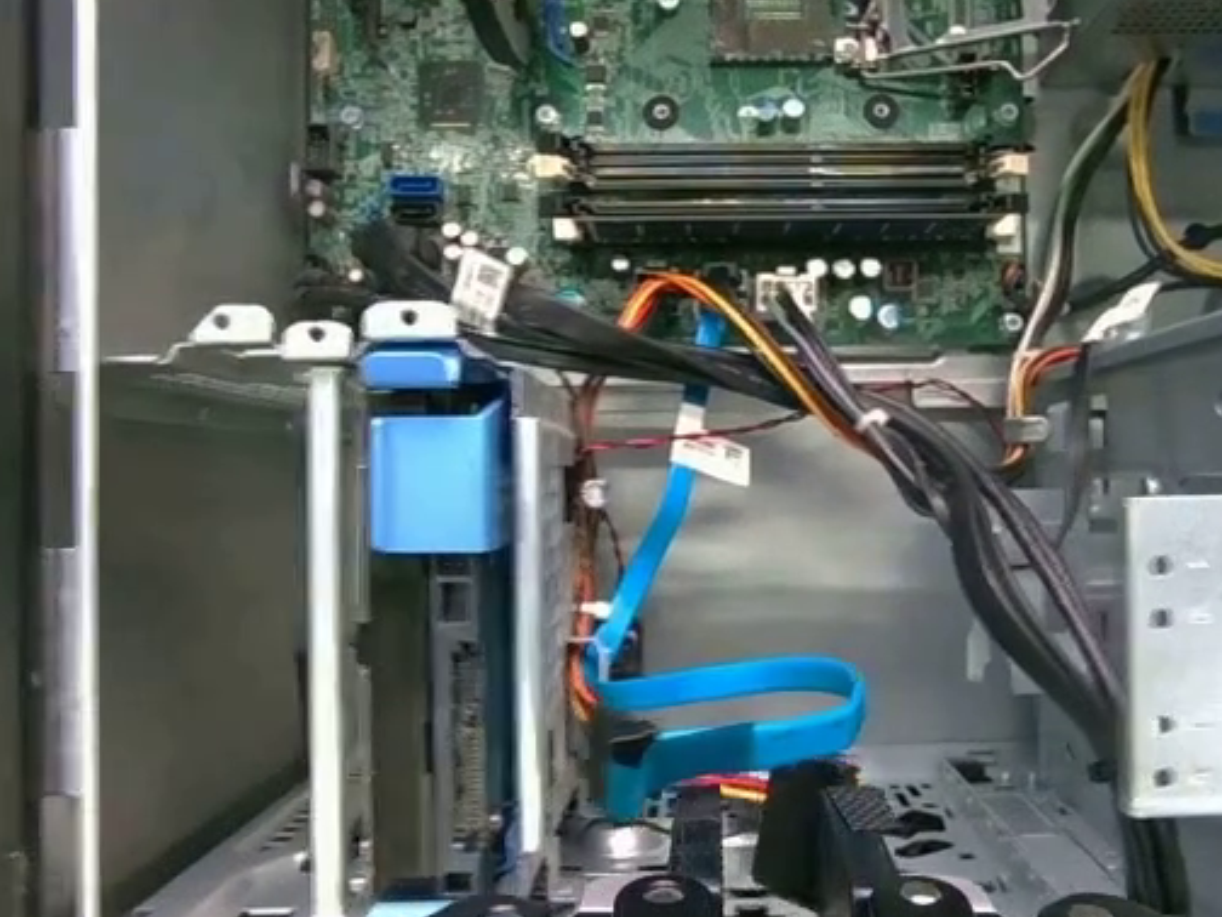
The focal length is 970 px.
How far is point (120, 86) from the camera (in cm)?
21.3
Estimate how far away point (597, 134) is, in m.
0.33
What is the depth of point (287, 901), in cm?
20.3
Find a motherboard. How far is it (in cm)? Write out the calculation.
Pixel: (600, 78)
Edge pixels: (313, 92), (1026, 111)
Size in the image = sqrt((1026 - 313)^2 + (111 - 92)^2) = 713 px
Actual size ≈ 24.3 cm
Distance from the camera = focal length * actual size / size in the image = 970 * 24.3 / 713 = 33.1 cm
